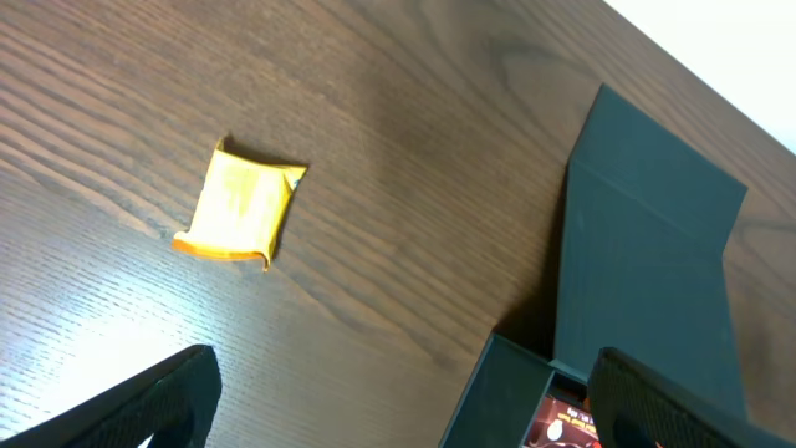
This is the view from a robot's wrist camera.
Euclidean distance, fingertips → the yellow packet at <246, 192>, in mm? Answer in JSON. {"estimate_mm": 203}
